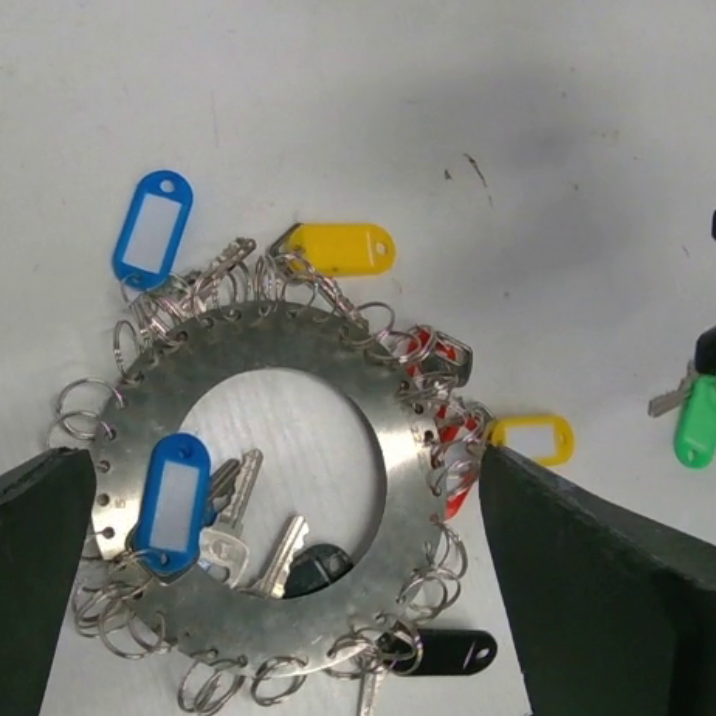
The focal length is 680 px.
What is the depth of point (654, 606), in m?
0.077
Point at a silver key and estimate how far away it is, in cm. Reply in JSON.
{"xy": [268, 588], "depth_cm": 25.5}
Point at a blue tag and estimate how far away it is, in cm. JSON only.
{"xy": [163, 194], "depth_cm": 26.8}
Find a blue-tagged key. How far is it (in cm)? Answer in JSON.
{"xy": [172, 507], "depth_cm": 24.2}
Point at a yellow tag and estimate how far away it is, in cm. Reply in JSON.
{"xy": [346, 248], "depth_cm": 28.3}
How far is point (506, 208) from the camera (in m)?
0.315
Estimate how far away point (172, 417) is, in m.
0.256
